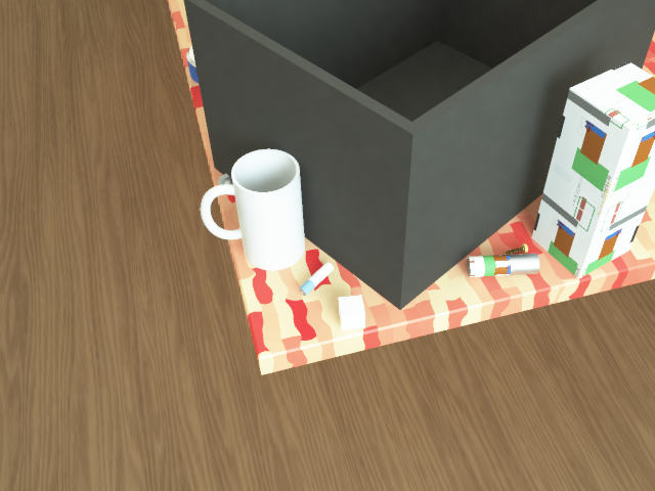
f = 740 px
Please report the distance between the lens and the battery at <315, 278>. I need it in cm. Answer in JSON.
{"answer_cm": 75.0}
Tell me the distance between the camera and the mug at <264, 212>. I need it in cm. Answer in JSON.
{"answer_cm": 70.9}
camera distance: pixel <229, 167> less than the cube at <351, 312>? Answer in JSON.
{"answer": false}
Of pixel <605, 489> and pixel <503, 93>, which is a longer way from the camera? Answer in JSON.
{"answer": "pixel <605, 489>"}
Estimate the true distance between pixel <253, 71> and the battery at <315, 278>. I need it in cm. Answer in JSON.
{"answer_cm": 21.2}
